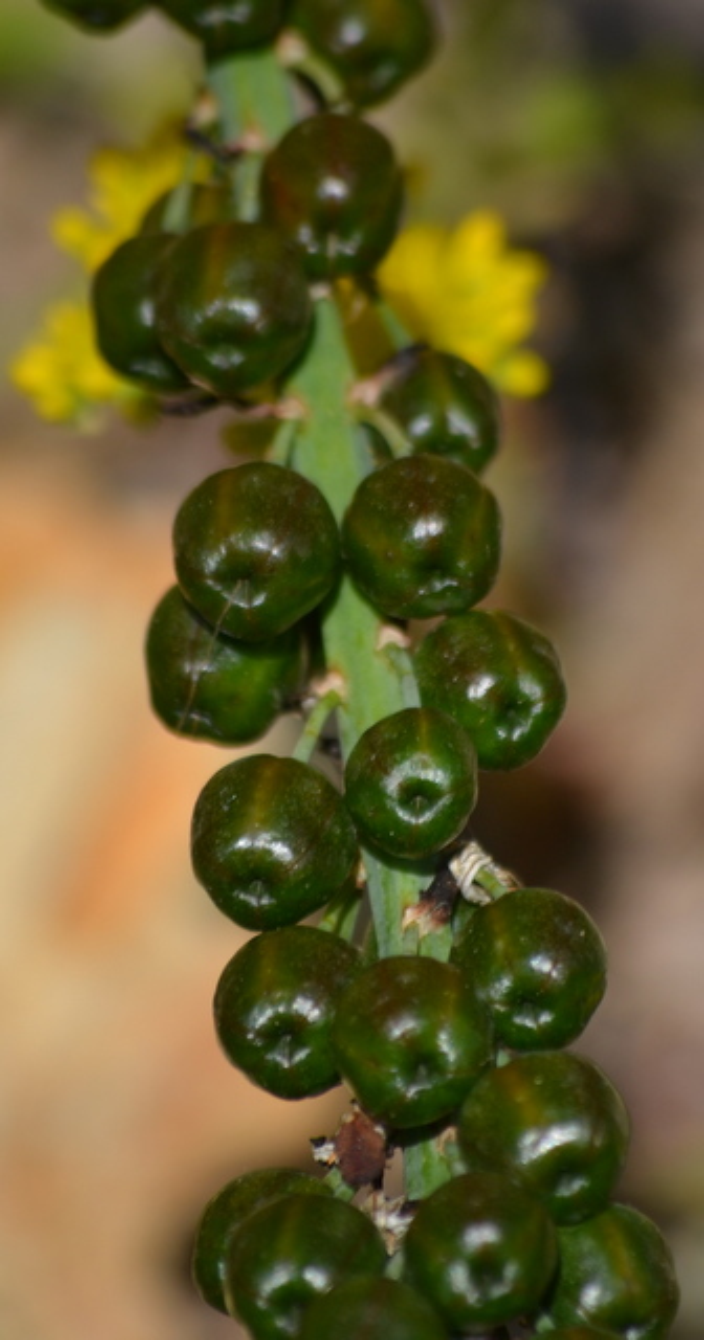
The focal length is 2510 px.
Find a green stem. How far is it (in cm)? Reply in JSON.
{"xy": [346, 610], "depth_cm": 12.9}
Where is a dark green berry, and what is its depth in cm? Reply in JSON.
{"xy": [256, 549], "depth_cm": 11.9}
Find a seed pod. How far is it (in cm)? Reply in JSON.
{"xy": [550, 1129], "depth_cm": 10.8}
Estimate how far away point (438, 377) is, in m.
0.139
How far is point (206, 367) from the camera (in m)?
0.129
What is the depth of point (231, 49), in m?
0.149
